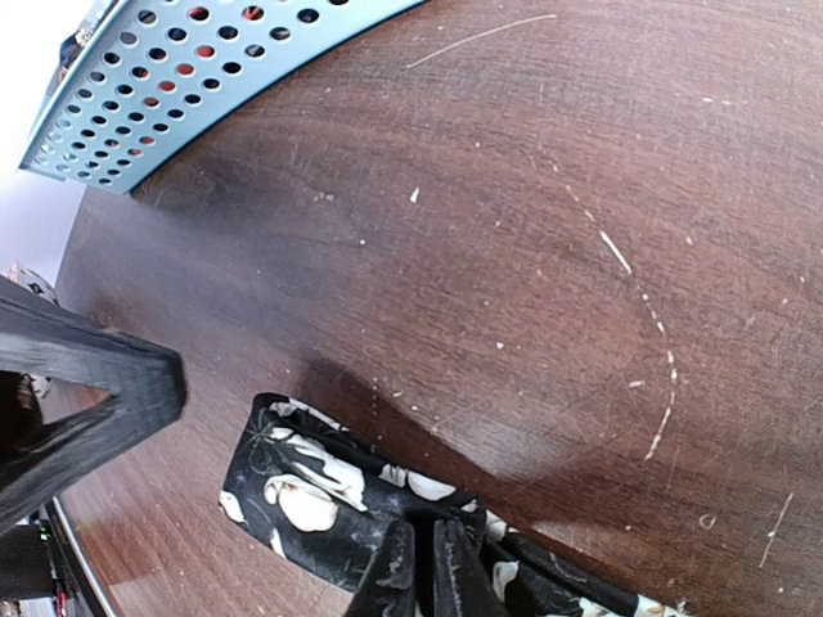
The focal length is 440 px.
How far apart sideways are the gripper tips and the fabric near (x=302, y=495), and in what direction? Use centimeters. Answer: left by 3.0
What advance is still needed to bring the fingertips level with the fabric near (x=302, y=495)? Use centimeters. Digits only. Answer: 0.9
Along the gripper frame's vertical axis, how far is the fabric near (x=302, y=495) from where the gripper points? Use centimeters. Answer: up by 0.4
